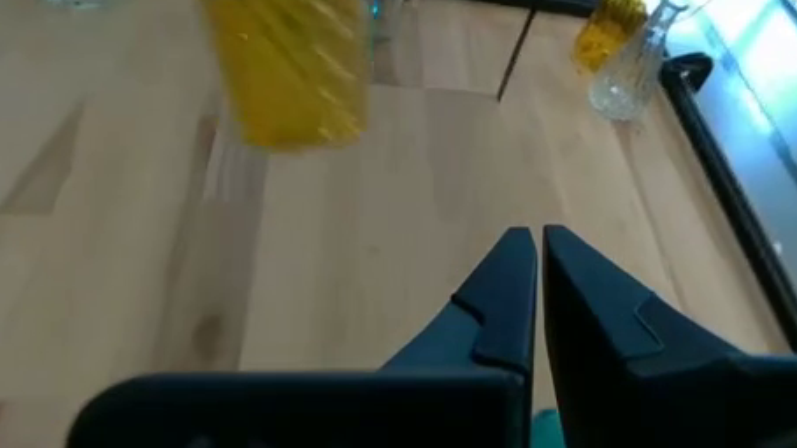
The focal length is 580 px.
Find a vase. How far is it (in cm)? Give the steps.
Location: (625, 81)
Opposite edges: (602, 115), (684, 5)
Apparent size = √((684 − 602)² + (115 − 5)²) = 137 px
True size ≈ 14.6 cm
Distance from the camera = focal length × true size ÷ apparent size = 580 × 14.6 ÷ 137 = 61.8 cm
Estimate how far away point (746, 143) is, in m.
2.253
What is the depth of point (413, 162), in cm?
46.4
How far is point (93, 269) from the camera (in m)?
0.383
